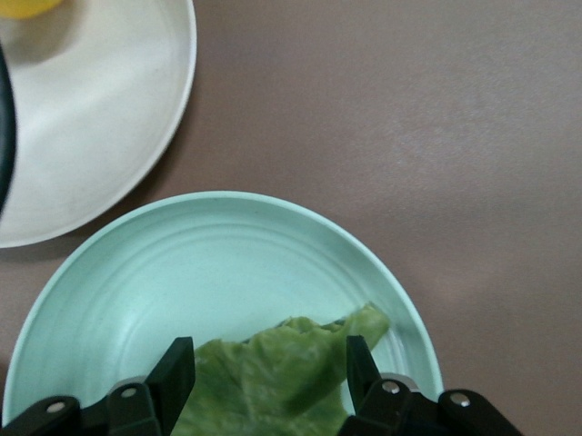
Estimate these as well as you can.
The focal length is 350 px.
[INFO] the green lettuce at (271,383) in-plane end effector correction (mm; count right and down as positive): 1, 10
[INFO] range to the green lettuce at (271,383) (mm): 152
